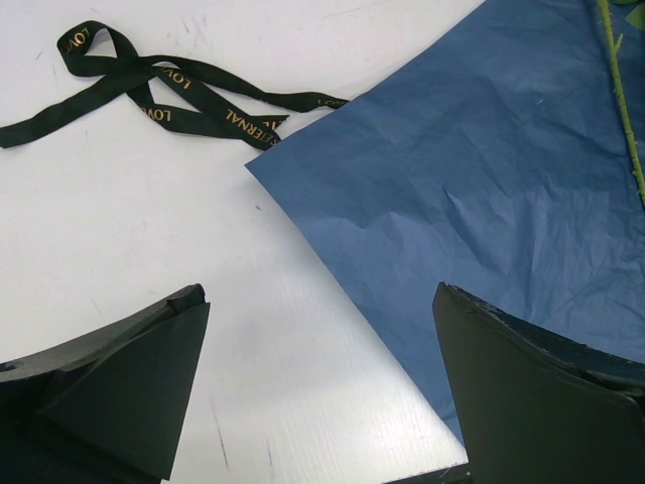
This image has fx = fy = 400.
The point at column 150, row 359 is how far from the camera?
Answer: 0.101 m
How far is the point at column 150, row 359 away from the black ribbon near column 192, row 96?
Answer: 0.356 m
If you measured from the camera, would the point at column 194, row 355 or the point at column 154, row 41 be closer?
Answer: the point at column 194, row 355
